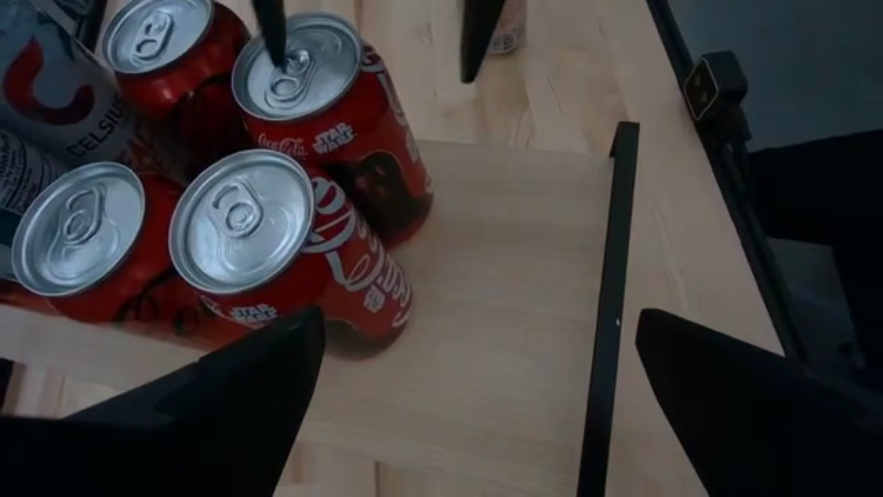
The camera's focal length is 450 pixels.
Q: Which way and how far, on each of its three axes, should the hand travel to reach the red can located at (90, 254)?
Options: 13.7cm left; 0.1cm up; 5.1cm forward | 13.7cm right; 0.1cm up; 5.1cm forward
A: 13.7cm left; 0.1cm up; 5.1cm forward
Q: How far left or right should I steer the arm to line up with the Coke can located at (278, 247)?
Options: 6.5cm right | 6.5cm left
A: 6.5cm left
Q: camera to the Coke can located at (278, 247) distance pls
Options: 7.2cm | 60.2cm | 29.6cm | 14.6cm
A: 14.6cm
